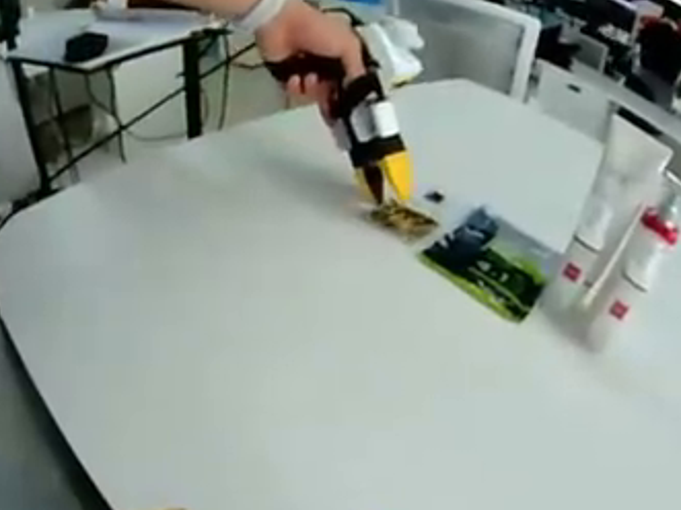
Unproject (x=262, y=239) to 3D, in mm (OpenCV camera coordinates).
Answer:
(-71, -15, 395)

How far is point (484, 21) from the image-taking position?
3.389 ft

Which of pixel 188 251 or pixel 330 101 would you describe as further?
pixel 330 101

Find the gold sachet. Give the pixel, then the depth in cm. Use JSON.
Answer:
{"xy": [406, 221], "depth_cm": 45.2}

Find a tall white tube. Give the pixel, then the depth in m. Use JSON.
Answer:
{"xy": [616, 196], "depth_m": 0.320}

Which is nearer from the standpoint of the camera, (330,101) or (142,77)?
(330,101)

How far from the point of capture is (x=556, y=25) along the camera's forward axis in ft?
6.32

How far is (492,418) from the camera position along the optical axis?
0.908 ft

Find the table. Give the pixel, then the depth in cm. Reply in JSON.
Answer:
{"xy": [258, 360], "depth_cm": 28.7}

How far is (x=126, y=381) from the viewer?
0.26m

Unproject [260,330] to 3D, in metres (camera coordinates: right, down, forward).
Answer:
(-0.058, 0.055, 0.310)

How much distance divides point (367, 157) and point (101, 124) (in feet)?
6.45

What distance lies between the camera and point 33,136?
126.7 cm

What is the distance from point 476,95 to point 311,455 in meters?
0.95

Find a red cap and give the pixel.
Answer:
(661, 227)

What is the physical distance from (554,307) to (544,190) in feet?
0.95

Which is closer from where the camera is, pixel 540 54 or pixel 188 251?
pixel 188 251

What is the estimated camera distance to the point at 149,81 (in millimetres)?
1811

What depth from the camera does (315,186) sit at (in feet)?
1.59

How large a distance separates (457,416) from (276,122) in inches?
19.60

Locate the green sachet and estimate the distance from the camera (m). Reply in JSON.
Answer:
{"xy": [490, 262], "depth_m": 0.414}

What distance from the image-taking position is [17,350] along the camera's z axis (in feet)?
0.84
